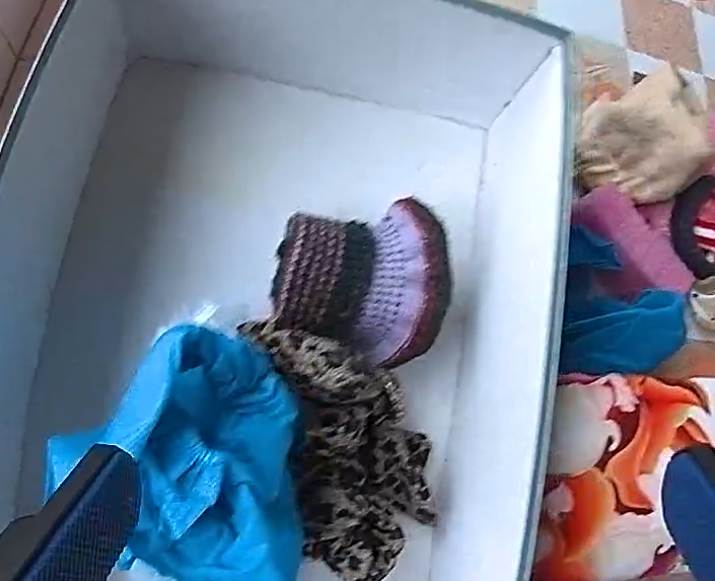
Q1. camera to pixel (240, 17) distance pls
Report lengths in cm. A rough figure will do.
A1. Approximately 26 cm.

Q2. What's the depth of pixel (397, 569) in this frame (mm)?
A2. It's roughly 270 mm from the lens.

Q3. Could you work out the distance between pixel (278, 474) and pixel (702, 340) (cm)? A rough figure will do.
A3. I get 26 cm.

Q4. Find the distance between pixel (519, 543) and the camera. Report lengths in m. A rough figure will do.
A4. It's roughly 0.19 m from the lens.

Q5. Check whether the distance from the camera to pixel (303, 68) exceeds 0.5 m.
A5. No

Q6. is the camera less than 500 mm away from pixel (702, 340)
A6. Yes

